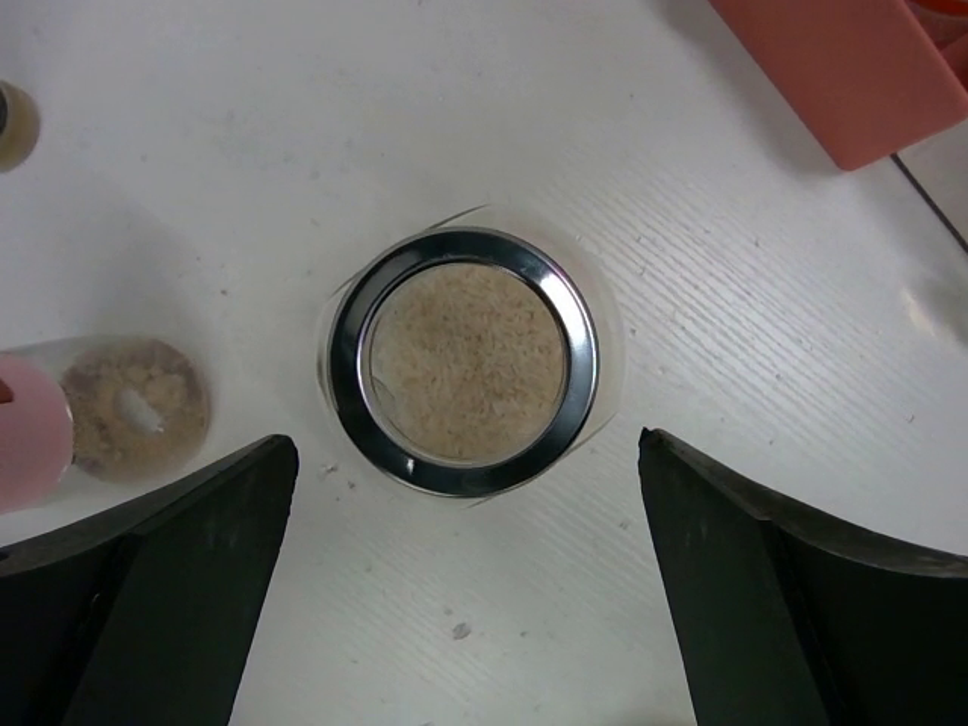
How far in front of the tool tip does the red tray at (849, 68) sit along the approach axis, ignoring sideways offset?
~13.5 centimeters
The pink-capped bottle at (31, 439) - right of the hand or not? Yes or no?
no
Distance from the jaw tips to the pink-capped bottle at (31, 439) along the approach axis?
~0.8 centimeters
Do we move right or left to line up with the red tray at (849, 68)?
right
